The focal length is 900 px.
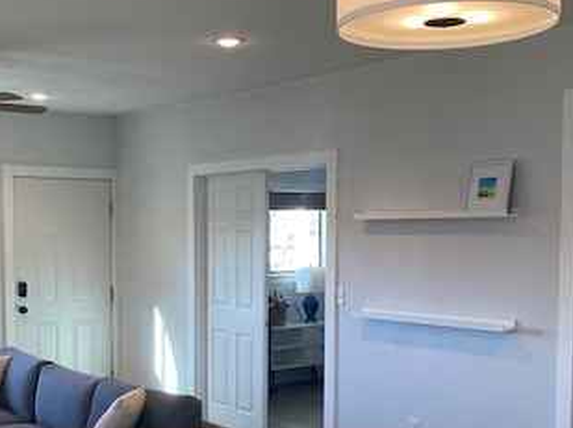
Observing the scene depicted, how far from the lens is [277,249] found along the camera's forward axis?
8.84m

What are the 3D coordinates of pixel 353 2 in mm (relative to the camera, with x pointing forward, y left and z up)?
(1747, -122, 393)

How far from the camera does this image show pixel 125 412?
4.07 m

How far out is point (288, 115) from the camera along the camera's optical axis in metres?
5.88

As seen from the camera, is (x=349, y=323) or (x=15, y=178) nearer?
(x=349, y=323)

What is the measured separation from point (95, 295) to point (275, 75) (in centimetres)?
294

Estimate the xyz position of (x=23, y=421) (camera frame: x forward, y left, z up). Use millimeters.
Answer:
(5124, 1544, -1215)

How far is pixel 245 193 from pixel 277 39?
2003 millimetres

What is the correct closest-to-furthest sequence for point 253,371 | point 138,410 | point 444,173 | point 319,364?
1. point 138,410
2. point 444,173
3. point 253,371
4. point 319,364

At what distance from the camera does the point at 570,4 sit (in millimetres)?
3916

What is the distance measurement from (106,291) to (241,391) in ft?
5.86

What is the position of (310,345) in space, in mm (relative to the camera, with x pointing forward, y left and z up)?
(8656, -231, -1268)

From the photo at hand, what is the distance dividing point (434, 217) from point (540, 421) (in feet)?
3.78

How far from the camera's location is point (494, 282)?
180 inches

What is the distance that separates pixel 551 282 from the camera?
14.2ft

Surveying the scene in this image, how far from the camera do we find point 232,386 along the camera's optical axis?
657 cm

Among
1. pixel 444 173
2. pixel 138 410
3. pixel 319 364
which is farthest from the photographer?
pixel 319 364

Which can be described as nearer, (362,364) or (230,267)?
(362,364)

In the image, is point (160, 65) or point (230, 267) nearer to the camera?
point (160, 65)

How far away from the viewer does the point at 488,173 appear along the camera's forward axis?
180 inches

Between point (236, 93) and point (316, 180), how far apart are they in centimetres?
256

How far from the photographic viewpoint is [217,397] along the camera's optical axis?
6729 millimetres

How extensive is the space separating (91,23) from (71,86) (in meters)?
1.89
